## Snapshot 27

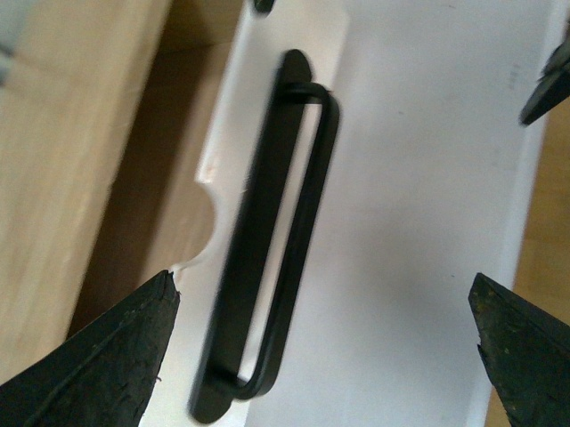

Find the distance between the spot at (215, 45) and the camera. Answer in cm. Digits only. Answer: 35.2
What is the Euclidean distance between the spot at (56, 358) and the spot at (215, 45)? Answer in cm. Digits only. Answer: 34.9
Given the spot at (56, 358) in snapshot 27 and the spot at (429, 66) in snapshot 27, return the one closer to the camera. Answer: spot at (56, 358) in snapshot 27
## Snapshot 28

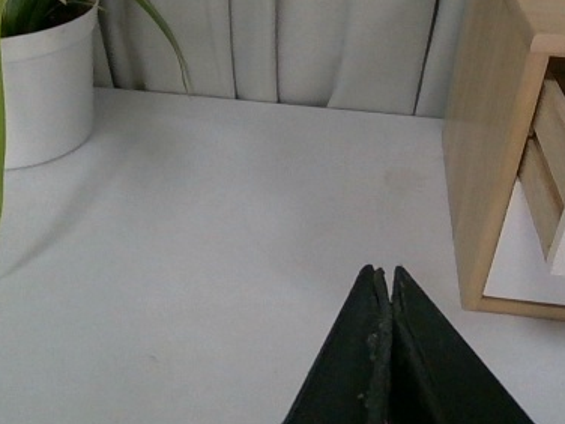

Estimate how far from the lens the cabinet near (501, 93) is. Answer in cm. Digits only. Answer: 38.1
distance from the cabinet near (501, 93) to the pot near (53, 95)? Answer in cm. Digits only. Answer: 39.3
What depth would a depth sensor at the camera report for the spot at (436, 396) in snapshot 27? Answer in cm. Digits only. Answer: 26.7
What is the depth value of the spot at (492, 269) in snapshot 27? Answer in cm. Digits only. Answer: 26.6
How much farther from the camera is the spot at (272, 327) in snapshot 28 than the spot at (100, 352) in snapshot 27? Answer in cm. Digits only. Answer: 36.7
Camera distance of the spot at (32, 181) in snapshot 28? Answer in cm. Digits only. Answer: 58.1
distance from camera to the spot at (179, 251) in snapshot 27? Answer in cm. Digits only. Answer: 30.5
